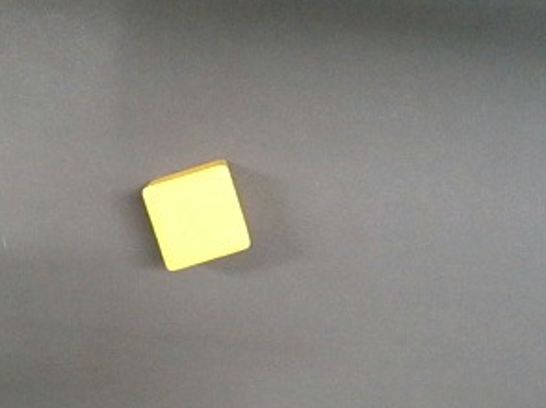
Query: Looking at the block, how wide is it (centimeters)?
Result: 4.9 cm
